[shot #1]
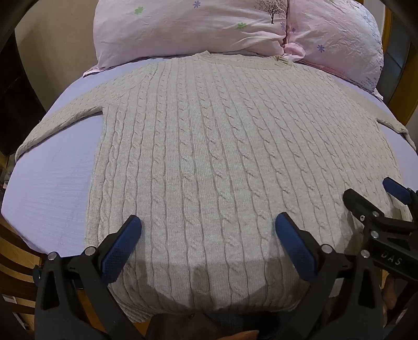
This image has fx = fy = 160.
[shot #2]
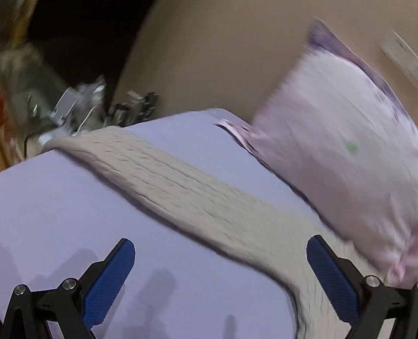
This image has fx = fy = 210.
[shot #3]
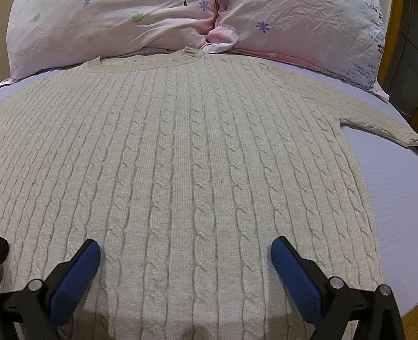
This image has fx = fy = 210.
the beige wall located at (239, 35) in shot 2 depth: 49.2 cm
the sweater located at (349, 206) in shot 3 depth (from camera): 16.5 cm
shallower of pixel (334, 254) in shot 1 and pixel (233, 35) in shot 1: pixel (334, 254) in shot 1
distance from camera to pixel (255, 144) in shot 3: 20.0 cm
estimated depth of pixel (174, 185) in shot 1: 12.1 cm
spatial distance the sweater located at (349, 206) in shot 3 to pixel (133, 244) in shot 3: 19.5 cm
